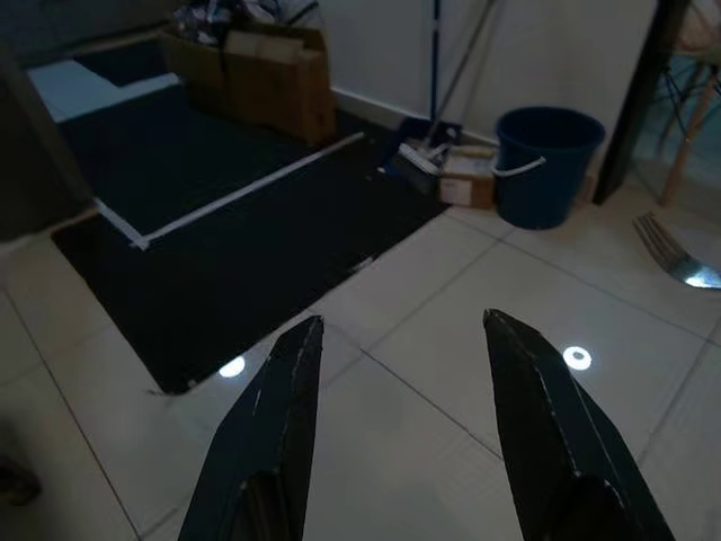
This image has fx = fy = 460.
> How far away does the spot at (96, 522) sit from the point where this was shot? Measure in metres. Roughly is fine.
Depth: 0.84 metres.
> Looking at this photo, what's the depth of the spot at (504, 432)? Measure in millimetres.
Depth: 93 millimetres.
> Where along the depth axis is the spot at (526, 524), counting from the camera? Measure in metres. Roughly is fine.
It's about 0.08 metres away.
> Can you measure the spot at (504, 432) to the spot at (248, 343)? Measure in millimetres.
Just about 1075 millimetres.
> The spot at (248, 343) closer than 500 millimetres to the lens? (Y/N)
N
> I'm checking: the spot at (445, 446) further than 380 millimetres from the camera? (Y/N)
Y
